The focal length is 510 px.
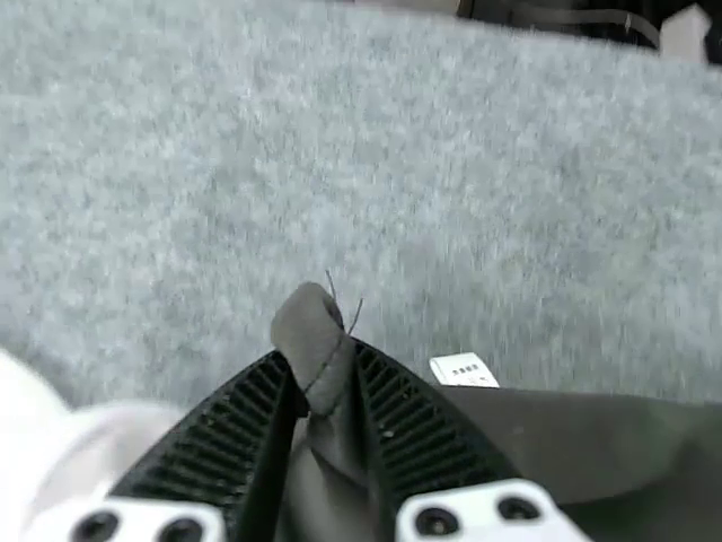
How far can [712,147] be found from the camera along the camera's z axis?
0.718 ft

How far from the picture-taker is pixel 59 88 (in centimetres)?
22.5

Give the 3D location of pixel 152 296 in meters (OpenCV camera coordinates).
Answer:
(-0.075, 0.012, 0.199)

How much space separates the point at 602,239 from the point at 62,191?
0.221 metres

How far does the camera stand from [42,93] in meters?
0.224

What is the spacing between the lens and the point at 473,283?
7.98 inches

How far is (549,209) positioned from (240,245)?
12.7 centimetres

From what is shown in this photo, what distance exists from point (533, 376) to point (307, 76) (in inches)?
6.15

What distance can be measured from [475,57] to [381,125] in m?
0.055

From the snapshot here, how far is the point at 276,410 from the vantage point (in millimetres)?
102

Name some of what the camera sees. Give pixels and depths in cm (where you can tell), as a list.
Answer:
- small white label (458, 368): 19.4 cm
- dark olive shirt (586, 436)

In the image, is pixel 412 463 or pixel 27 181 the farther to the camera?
pixel 27 181

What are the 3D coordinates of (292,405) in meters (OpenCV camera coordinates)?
(-0.012, 0.031, 0.115)

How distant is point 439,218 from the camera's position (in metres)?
0.210

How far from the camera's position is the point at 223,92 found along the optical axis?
225 mm

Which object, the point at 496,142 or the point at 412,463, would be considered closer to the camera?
the point at 412,463

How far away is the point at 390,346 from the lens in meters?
0.196
